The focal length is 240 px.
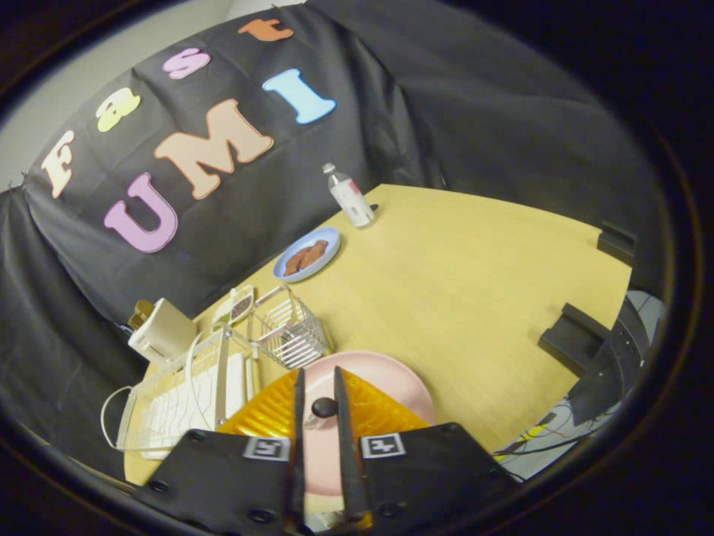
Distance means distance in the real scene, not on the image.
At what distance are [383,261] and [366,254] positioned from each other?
0.064 meters

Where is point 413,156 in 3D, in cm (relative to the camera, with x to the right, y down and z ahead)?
(23.5, -48.7, 83.4)

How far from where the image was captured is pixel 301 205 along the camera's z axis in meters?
0.839

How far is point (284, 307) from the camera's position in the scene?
492mm

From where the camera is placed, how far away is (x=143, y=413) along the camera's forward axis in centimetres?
35.9

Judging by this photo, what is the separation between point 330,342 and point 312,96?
2.991ft

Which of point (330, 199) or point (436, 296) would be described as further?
point (330, 199)

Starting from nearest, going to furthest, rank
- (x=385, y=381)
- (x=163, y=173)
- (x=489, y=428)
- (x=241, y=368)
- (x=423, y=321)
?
(x=489, y=428) → (x=385, y=381) → (x=423, y=321) → (x=241, y=368) → (x=163, y=173)

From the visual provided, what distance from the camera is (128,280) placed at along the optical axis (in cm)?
67.1

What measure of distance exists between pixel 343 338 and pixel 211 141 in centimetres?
84.1

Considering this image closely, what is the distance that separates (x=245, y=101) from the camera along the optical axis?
60.6cm

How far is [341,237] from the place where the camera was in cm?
63.4

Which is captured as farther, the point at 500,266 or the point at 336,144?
the point at 336,144

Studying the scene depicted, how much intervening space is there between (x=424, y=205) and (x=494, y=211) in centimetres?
19.3

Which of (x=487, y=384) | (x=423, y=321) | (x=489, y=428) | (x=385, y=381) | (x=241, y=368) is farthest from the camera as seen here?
(x=241, y=368)

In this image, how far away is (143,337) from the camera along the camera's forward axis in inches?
16.36

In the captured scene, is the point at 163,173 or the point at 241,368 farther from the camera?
the point at 163,173

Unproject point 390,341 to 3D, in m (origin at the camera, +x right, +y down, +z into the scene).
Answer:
(0.047, 0.110, 0.308)

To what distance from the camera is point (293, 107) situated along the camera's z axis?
67.4 centimetres

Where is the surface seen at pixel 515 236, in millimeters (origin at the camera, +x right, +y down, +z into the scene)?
(269, -62, 342)

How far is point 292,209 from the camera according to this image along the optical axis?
0.840m

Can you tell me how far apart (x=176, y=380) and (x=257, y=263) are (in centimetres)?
58.8

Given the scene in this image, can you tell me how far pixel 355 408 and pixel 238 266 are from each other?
90.4cm
